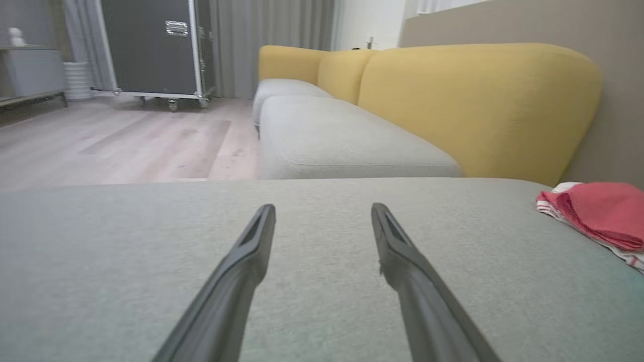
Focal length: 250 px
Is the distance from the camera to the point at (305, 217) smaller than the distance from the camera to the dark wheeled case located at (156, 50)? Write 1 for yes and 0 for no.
1

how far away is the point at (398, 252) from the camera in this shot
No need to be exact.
78 mm.

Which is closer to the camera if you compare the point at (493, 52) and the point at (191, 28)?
The point at (493, 52).

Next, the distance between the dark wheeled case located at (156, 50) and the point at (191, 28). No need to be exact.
349 mm.

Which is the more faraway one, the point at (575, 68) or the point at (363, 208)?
The point at (575, 68).

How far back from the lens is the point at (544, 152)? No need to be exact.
650 mm.

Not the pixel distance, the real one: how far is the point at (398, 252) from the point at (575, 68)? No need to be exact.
849 mm.

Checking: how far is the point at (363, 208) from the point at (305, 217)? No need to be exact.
79 mm.

